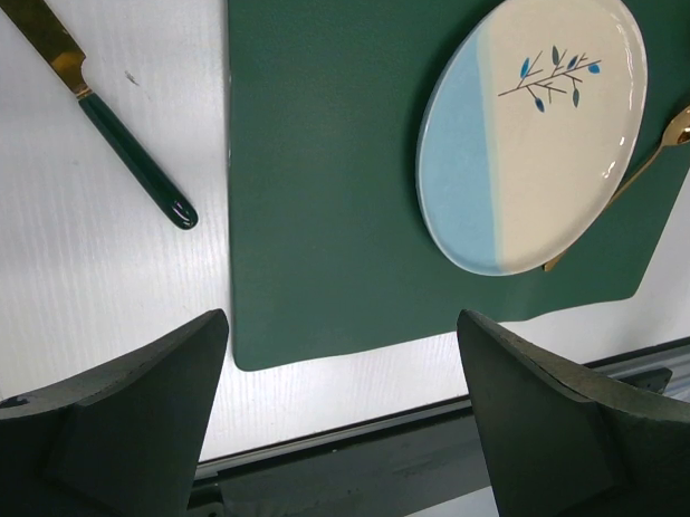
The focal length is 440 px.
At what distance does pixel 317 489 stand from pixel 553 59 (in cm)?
39.6

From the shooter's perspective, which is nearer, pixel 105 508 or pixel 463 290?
pixel 105 508

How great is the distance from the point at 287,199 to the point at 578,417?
0.722ft

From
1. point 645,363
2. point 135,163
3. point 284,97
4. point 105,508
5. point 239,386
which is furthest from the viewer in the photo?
point 645,363

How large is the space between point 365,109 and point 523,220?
16.5 centimetres

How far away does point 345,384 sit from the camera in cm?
35.8

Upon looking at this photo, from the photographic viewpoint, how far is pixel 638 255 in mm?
450

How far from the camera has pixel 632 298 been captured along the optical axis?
0.48 metres

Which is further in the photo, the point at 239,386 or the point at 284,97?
the point at 239,386

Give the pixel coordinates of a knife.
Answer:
(108, 117)

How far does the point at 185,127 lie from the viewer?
23.1 cm

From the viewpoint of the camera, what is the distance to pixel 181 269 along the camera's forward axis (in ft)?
0.86

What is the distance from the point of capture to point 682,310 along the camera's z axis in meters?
0.55

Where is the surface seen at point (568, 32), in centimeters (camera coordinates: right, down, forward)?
(14.9, -15.0, 29.2)

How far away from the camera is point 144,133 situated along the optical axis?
0.22 m

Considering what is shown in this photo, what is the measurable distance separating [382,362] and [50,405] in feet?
1.02

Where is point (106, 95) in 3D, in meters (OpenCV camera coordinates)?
(-0.115, -0.078, 0.211)

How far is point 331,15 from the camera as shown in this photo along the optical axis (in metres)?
0.24
